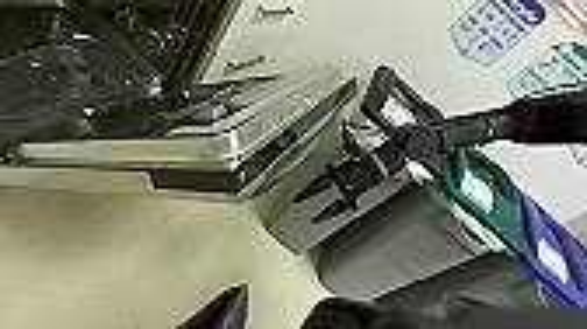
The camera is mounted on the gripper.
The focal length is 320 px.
Please determine whether the surface at (x=295, y=29) is closer to the camera than the surface at (x=249, y=124). (Y/N)
Answer: N
What's the range from the camera to the surface at (x=256, y=33) (millimeters)?
Answer: 1134 millimetres
depth from camera for the surface at (x=571, y=190)
Give it in millimeters.
Answer: 1288 millimetres
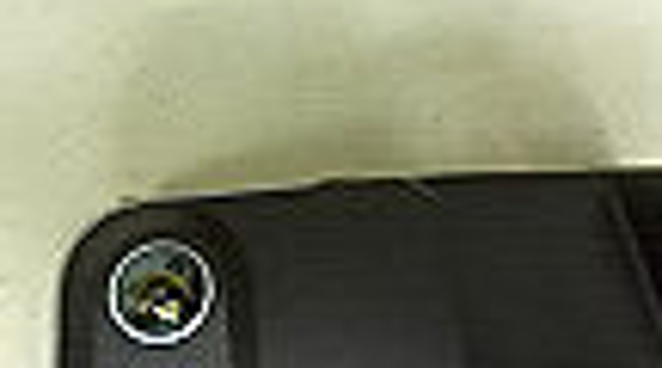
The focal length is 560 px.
Please determine whether the surface at (x=334, y=352) is closer to the camera than the pale speckled floor seen at (x=315, y=46). (Y/N)
Answer: Y
What's the range from the camera to the surface at (x=481, y=113) (millimeters)?
Answer: 716 millimetres
depth from camera for the surface at (x=658, y=260)
Give it in millimeters.
Answer: 414 millimetres
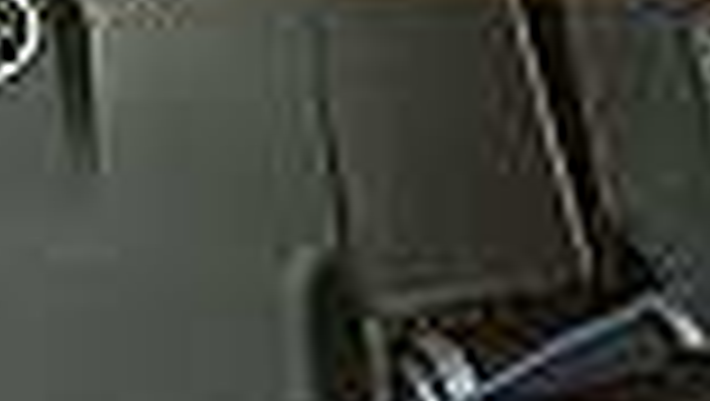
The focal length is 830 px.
Please determine whether the surface at (x=68, y=22) is closer to the camera than the surface at (x=468, y=113). (Y/N)
Answer: Y
What's the range from the camera to the surface at (x=505, y=259) (millimeters)?
Answer: 560 millimetres
depth from camera for the surface at (x=323, y=59)
Give it in millimeters.
Answer: 562 millimetres
